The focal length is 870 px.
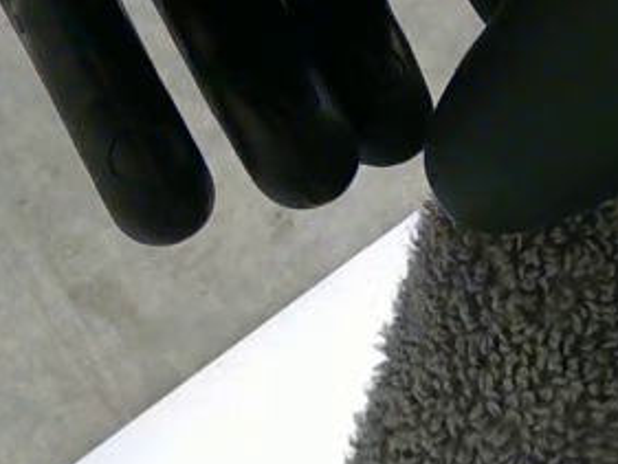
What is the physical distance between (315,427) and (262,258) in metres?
0.272

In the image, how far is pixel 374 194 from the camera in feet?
2.891

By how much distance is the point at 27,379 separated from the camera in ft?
2.366

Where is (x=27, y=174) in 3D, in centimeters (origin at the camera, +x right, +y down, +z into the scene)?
(-22.5, -4.7, 72.4)

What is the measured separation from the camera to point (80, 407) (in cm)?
74.0

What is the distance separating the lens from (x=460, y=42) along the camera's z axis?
939mm

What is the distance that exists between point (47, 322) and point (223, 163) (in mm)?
203

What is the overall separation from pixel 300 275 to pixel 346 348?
0.185m

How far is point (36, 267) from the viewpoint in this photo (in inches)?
28.58

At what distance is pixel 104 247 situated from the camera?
75.2 centimetres

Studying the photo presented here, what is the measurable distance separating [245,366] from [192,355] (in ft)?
0.230

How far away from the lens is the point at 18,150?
72.1cm

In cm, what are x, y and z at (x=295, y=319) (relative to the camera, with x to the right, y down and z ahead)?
(-1.0, 7.9, 78.3)

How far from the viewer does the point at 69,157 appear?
739 mm

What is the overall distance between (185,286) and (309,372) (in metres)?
0.175

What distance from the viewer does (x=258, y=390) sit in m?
0.679

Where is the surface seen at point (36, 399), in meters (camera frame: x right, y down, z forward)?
(-0.217, 0.135, 0.724)
